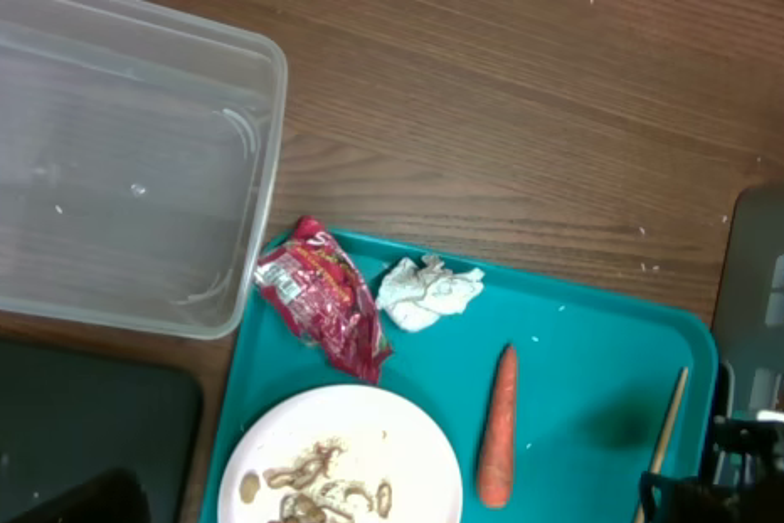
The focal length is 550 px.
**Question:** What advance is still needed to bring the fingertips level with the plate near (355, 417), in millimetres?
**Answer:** 274 mm.

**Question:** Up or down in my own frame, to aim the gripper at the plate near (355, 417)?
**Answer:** Move down.

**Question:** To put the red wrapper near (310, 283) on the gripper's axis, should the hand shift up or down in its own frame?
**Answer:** Move down.

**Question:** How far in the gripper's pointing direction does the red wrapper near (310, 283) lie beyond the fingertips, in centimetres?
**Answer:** 30.3 cm in the pointing direction.

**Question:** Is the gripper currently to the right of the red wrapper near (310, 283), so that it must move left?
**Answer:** Yes

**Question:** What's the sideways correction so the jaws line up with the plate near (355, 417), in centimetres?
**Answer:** Approximately 4.0 cm left.

